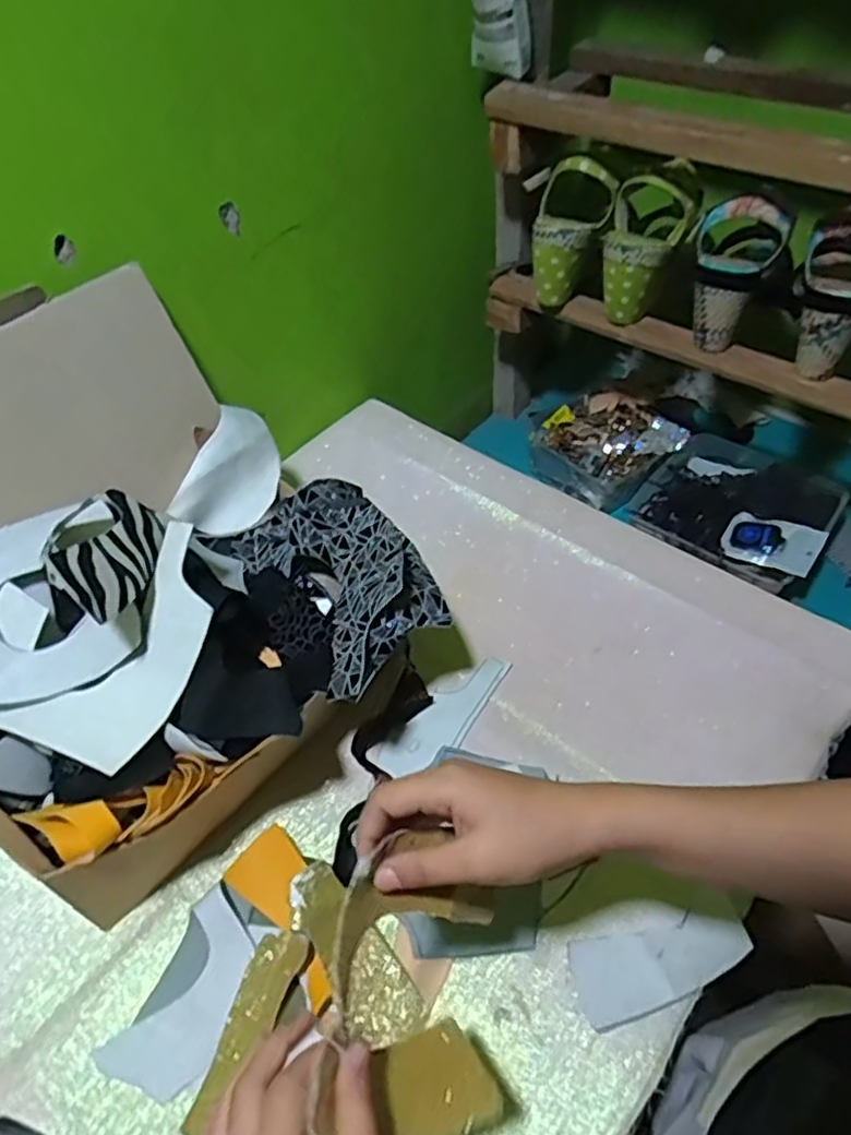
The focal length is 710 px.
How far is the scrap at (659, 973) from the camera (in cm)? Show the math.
Edge pixels: (574, 992), (748, 934)
Physical size: about 12.4 cm
Size in the image = sqrt((748 - 574)^2 + (992 - 934)^2) = 183 px
Distance = focal length * physical size / size in the image = 710 * 12.4 / 183 = 48.1 cm
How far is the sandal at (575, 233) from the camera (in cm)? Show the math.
Edge pixels: (593, 157), (539, 307)
Physical size: about 17.0 cm
Size in the image = sqrt((593 - 539)^2 + (307 - 157)^2) = 159 px
Distance = focal length * physical size / size in the image = 710 * 17.0 / 159 = 75.9 cm
